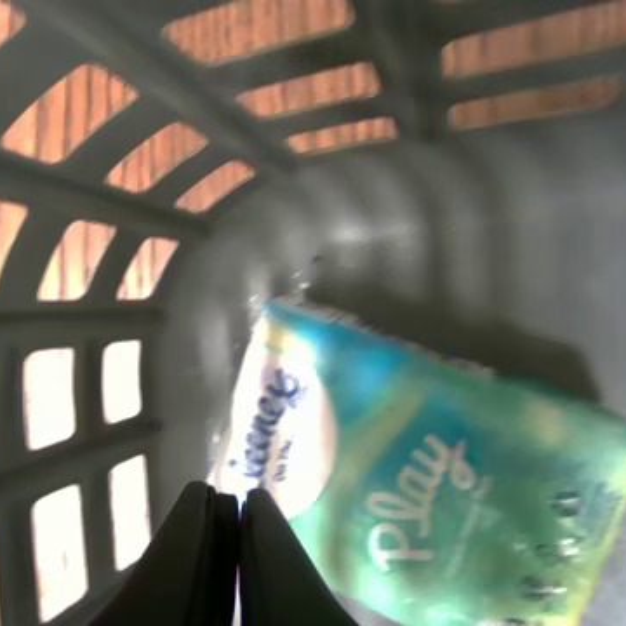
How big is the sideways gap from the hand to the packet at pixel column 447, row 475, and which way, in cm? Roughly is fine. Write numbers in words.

Four centimetres right.

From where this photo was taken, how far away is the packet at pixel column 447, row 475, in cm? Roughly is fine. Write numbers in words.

Ten centimetres.

